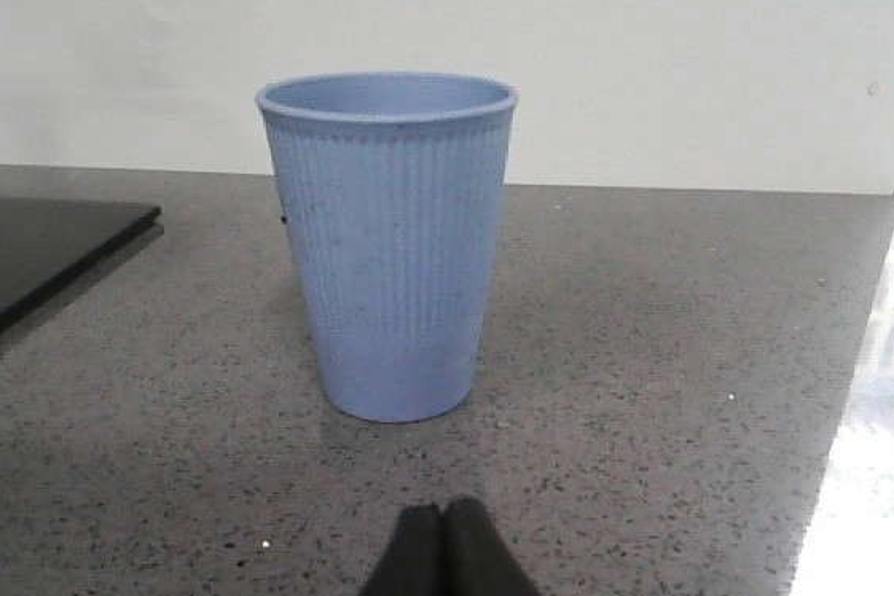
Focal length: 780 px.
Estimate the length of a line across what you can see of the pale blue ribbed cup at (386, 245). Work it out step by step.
Physical size ≈ 12.5 cm
Opposite edges: (386, 72), (386, 421)
Apparent size = 421 − 72 = 349 px
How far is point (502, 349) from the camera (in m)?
0.329
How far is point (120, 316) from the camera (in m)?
0.359
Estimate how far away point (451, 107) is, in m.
0.278
